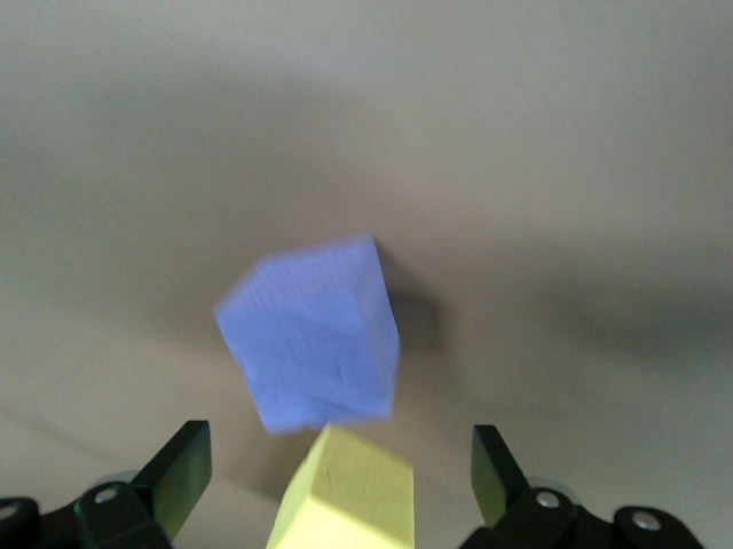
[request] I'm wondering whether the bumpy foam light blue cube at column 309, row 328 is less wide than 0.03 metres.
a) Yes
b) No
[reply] b
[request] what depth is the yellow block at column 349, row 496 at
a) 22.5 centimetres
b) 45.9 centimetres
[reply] a
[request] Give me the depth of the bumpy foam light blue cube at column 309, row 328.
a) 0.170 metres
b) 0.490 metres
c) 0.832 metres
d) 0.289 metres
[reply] a
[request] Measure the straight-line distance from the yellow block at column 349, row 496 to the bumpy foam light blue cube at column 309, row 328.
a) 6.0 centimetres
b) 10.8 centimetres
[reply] b
